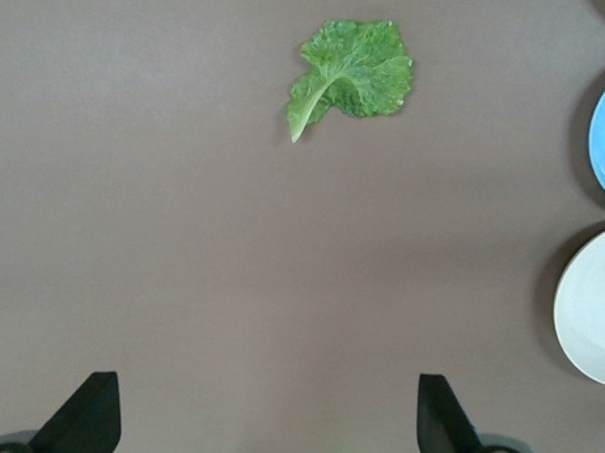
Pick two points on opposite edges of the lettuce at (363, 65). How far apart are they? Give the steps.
Real size ≈ 13.8 cm
Opposite edges: (292, 86), (407, 53)
Apparent size = √((407 - 292)² + (86 - 53)²) = 120 px
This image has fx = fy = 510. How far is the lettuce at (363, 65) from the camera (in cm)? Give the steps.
Distance = focal length × real size / apparent size = 510 × 13.8 / 120 = 58.6 cm
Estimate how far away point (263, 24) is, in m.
0.589
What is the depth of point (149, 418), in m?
0.690
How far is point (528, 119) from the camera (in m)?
0.605
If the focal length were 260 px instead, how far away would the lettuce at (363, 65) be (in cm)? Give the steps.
Distance = focal length × real size / apparent size = 260 × 13.8 / 120 = 29.9 cm
